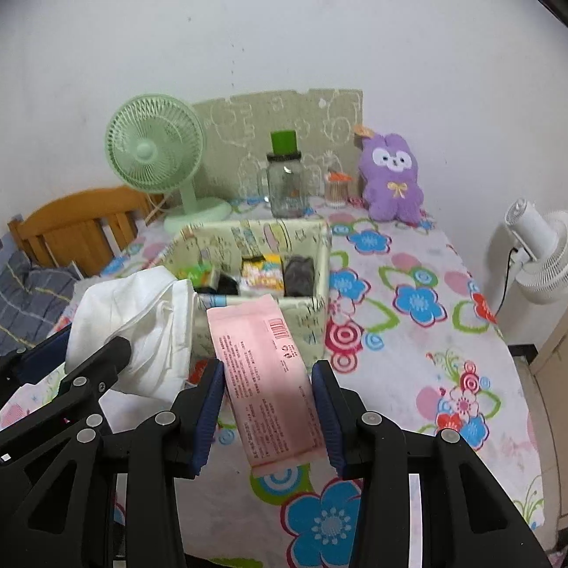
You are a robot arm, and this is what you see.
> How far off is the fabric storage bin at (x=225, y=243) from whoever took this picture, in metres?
0.359 m.
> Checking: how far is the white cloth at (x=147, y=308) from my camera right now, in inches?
5.3 in.
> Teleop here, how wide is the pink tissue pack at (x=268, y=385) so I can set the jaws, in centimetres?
3.6 cm.
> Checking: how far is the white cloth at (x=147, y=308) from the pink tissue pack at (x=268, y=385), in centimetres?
7.6 cm.
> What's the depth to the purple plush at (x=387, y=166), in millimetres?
468 mm.
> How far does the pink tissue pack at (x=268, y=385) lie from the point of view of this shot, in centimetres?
11.3 cm.
